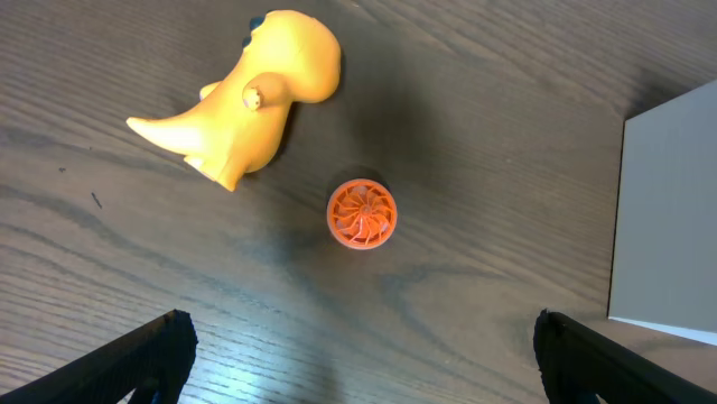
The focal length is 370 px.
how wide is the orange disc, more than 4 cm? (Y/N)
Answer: Y
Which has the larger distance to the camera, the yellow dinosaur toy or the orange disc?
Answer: Seen from the camera, of the yellow dinosaur toy and the orange disc the further one is the orange disc.
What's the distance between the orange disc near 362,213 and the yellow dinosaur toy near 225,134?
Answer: Measured in 3D, the distance from the orange disc near 362,213 to the yellow dinosaur toy near 225,134 is 10.4 cm.
